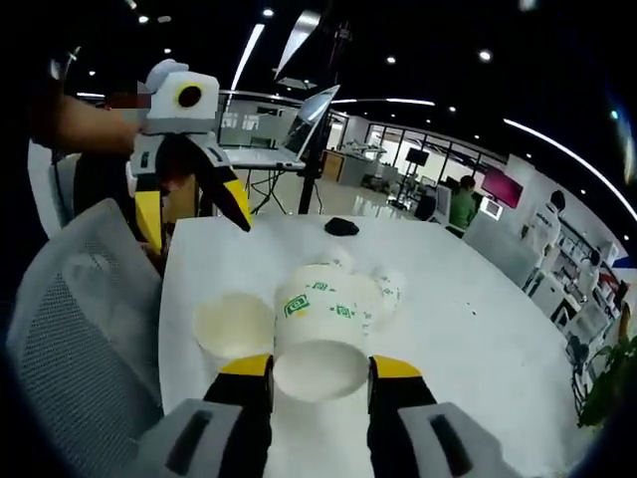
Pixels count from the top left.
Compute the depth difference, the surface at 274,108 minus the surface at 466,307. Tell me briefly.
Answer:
4127 mm more distance.
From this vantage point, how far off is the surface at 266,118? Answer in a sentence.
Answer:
It's roughly 4638 mm from the lens.
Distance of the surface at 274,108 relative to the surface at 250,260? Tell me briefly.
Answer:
5892 mm
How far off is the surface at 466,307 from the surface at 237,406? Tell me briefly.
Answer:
Roughly 542 mm in a straight line.
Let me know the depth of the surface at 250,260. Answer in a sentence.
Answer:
It's about 387 mm away.
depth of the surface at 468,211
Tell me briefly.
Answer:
About 1761 mm from the camera.
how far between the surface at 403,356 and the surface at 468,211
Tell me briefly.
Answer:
Straight line: 2157 mm.
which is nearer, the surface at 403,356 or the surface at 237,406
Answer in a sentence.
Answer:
The surface at 237,406 is in front.
